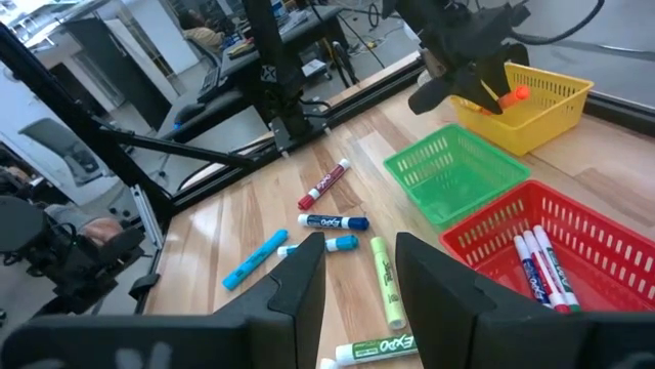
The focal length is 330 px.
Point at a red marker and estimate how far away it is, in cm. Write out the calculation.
Pixel: (333, 175)
Edge pixels: (300, 208), (347, 161)
Span in pixels = √((347 - 300)² + (208 - 161)²) = 66 px
True span ≈ 12.0 cm
Depth = focal length · true span / span in pixels = 330 · 12.0 / 66 = 60.0 cm
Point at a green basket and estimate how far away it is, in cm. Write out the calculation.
Pixel: (451, 170)
Edge pixels: (411, 197), (491, 146)
Span in pixels = √((491 - 411)² + (197 - 146)²) = 95 px
True span ≈ 12.4 cm
Depth = focal length · true span / span in pixels = 330 · 12.4 / 95 = 43.1 cm
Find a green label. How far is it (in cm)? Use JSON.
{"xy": [394, 346], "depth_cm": 30.4}
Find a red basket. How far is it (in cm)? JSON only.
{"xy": [606, 255], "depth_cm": 27.5}
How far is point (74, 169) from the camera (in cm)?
306.4
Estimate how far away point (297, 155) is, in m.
0.726
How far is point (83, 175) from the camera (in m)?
3.112
